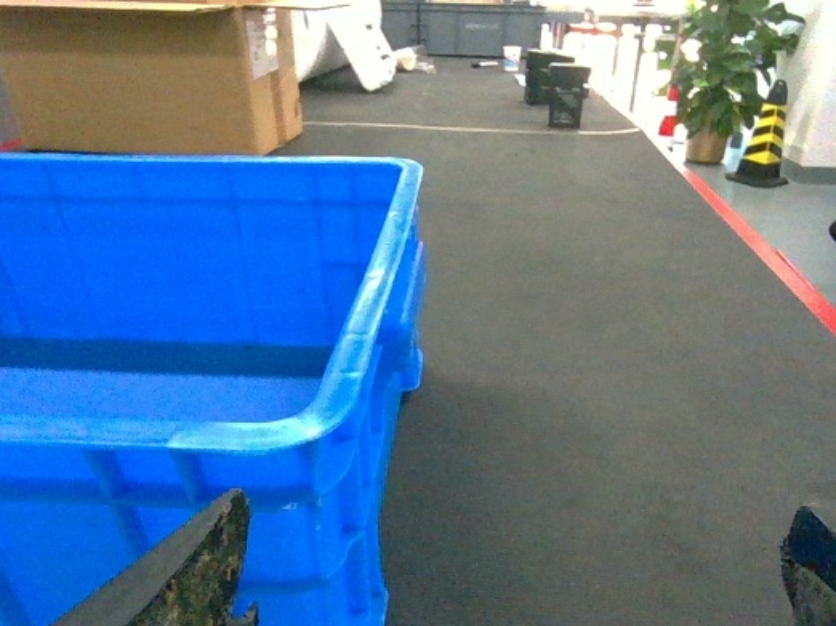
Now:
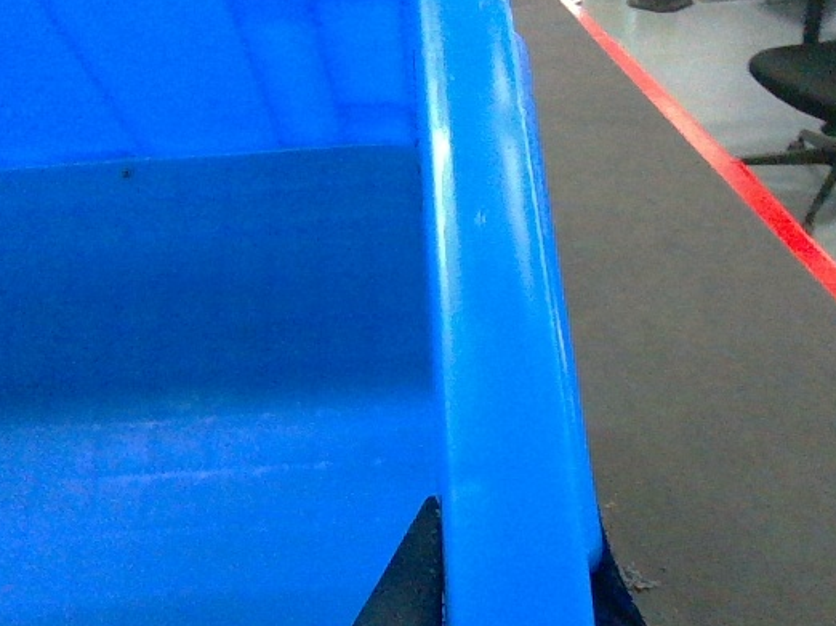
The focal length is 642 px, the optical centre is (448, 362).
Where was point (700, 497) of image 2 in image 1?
[584, 401]
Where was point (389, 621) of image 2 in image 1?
on the gripper
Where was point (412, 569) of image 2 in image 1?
on the gripper
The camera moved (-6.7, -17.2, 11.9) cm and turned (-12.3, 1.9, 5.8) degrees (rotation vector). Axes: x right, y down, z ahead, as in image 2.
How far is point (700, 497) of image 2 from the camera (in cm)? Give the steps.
Match in image 1: (584, 401)
Lens distortion: small
Corrected for the turn = (584, 401) rotated by (12.3, -1.9, -5.8) degrees = (560, 250)
Disparity in y = 250 - 497 = -247 px
Pixels from centre = 250 - 362 = -112 px
Depth = (focal length * move down - pixels from centre * move ahead) / disparity = (642 * (-17.2) - (-112) * 11.9) / (-247) = (-11042.4 - (-1332.8)) / (-247) = -9709.6 / (-247) = 39.3 cm
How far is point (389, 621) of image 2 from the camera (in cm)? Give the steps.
Match in image 1: it moves with the camera, so can't triangulate
Estimated depth ≈ 7.0 cm
